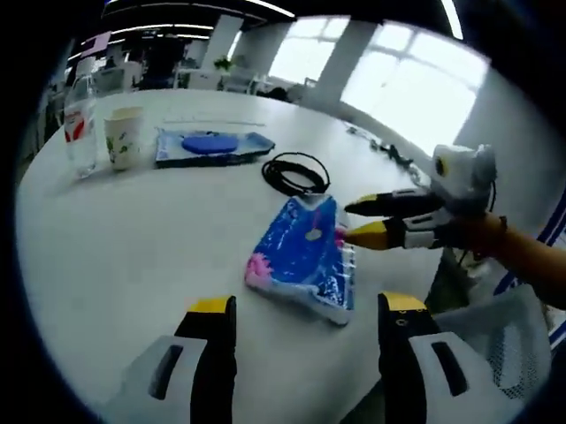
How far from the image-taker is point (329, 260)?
17.5cm

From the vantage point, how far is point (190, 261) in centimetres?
14.1

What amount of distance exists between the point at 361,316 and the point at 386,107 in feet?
8.624

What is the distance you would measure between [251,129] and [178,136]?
217mm

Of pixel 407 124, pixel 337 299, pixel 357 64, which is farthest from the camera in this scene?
pixel 357 64

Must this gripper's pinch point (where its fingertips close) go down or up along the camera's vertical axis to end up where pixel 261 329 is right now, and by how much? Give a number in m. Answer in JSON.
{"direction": "down", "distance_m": 0.037}

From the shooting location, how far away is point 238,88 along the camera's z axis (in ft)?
8.218

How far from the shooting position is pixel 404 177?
2.532ft

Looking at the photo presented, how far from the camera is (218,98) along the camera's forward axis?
62.2 cm

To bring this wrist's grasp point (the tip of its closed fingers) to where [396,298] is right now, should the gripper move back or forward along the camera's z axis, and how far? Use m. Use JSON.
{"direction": "back", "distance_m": 0.029}

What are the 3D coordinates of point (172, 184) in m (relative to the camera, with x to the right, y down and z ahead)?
(-0.164, -0.042, 0.195)

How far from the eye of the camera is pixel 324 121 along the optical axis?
0.958m

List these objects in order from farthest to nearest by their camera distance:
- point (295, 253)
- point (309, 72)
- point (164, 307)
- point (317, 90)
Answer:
point (309, 72) → point (317, 90) → point (295, 253) → point (164, 307)

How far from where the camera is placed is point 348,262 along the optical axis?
8.36 inches

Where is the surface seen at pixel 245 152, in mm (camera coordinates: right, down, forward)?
(-92, -105, 283)

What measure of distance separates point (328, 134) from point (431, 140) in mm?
1794

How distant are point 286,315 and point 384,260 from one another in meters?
0.174

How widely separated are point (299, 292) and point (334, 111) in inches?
68.24

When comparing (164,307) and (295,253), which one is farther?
(295,253)

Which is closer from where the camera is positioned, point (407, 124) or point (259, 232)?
point (259, 232)

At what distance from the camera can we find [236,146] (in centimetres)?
30.3

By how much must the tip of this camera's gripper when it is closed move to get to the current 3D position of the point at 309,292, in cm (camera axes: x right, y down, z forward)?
(0.9, 0.8, 1.3)

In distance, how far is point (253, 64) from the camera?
3.586 metres

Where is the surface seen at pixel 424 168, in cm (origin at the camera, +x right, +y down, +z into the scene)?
(144.3, -57.8, 182.6)

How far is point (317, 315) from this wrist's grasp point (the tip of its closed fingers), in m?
0.051

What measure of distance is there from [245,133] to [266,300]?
347 mm

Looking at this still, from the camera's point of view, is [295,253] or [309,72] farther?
[309,72]
